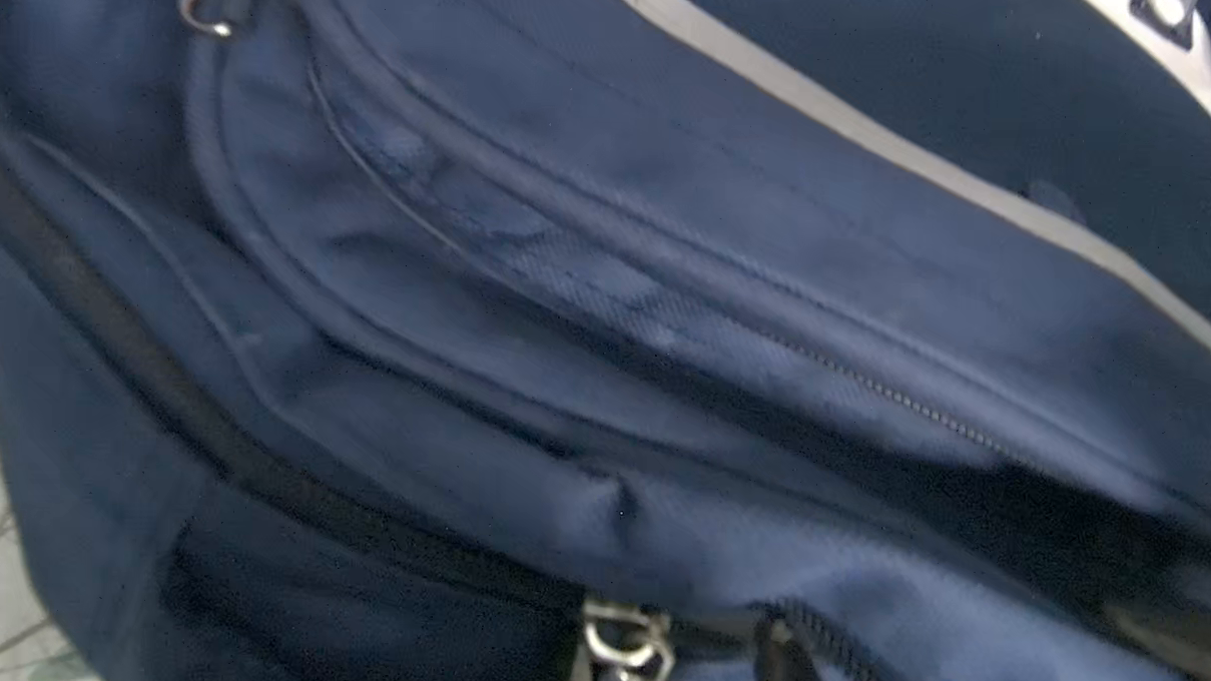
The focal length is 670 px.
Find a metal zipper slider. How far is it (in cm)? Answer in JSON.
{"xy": [625, 635], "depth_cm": 8.6}
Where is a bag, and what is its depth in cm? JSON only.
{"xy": [685, 217], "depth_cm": 9.8}
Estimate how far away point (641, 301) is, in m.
0.10
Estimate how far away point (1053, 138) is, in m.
0.15
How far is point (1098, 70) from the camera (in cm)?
15.9
